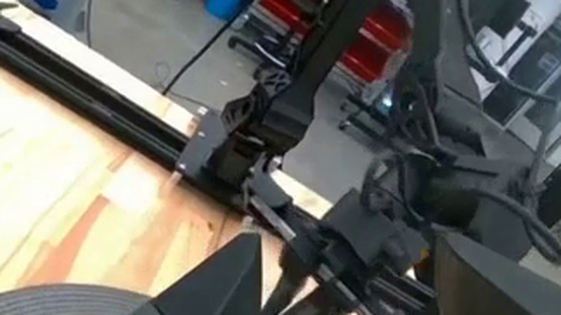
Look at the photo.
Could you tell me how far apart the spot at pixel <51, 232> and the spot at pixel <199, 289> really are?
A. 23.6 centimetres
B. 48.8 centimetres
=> B
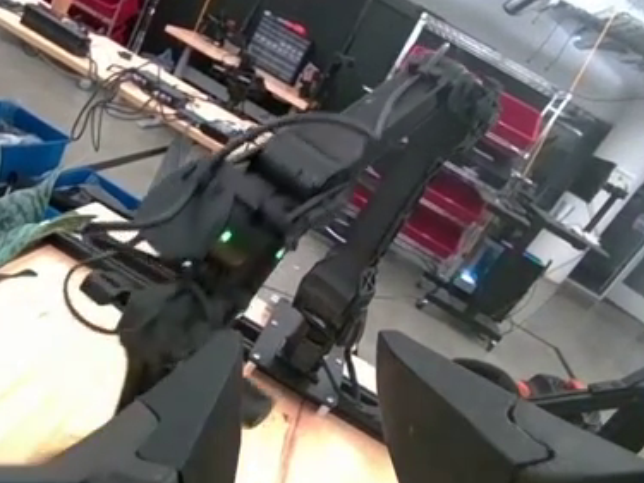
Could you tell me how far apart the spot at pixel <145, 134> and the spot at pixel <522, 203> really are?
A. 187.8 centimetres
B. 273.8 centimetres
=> B
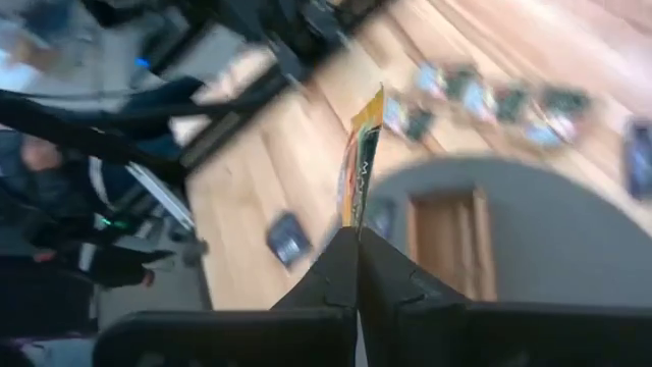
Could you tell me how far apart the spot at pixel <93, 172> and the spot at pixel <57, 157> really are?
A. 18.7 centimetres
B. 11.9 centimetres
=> B
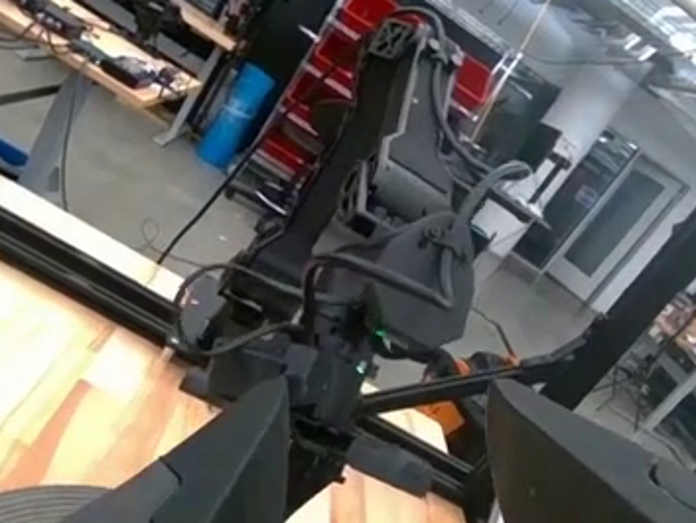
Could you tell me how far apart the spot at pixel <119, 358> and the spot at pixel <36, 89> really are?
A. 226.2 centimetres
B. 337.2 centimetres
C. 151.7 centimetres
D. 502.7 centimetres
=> B
